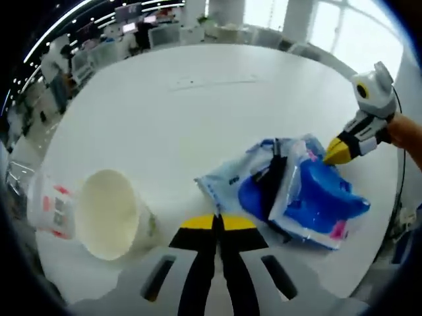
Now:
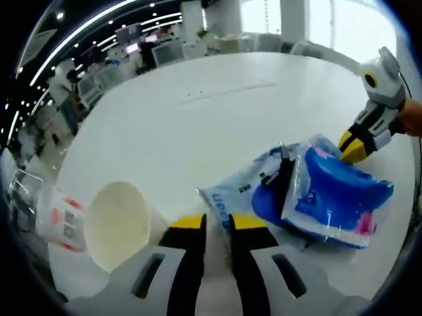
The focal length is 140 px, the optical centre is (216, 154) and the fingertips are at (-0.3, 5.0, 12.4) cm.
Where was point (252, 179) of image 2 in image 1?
[241, 171]
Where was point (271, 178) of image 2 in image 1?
[262, 174]
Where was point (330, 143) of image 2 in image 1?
[318, 144]
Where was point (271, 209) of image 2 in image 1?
[258, 206]
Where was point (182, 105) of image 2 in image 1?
[175, 91]
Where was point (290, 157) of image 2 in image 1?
[281, 153]
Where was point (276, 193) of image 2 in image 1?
[262, 189]
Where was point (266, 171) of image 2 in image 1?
[256, 165]
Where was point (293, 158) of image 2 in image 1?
[284, 155]
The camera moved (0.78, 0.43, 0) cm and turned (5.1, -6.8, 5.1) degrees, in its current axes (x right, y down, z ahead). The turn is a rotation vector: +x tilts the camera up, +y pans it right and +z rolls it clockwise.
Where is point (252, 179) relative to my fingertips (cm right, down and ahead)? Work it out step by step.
In image 1: (241, 171)
Lens distortion: small
Without the rotation = (241, 171) rotated by (-5.1, 6.8, -5.1) degrees = (261, 181)
Parallax in x = 261 − 252 = 9 px, too small to triangulate
Depth ≈ 15.9 cm
Right of the camera = (x − centre x) × depth ÷ focal length = (252 − 216) × 15.9 ÷ 140 = 4.1 cm
Down from the camera = (y − centre y) × depth ÷ focal length = (179 − 154) × 15.9 ÷ 140 = 2.8 cm
From the fingertips = (right, down, depth) − fingertips = (4.1, 2.8, 15.9) − (-0.3, 5.0, 12.4) = (4.4, -2.2, 3.5) cm
Between the fingers? no
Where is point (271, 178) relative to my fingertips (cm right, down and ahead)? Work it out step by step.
In image 1: (262, 174)
Lens distortion: too large to triangulate
Depth ≈ 13.8 cm
Right of the camera ≈ 5.9 cm
Down from the camera ≈ 2.5 cm
From the fingertips = (right, down, depth) − fingertips = (5.9, 2.5, 13.8) − (-0.3, 5.0, 12.4) = (6.2, -2.5, 1.4) cm
Between the fingers? no
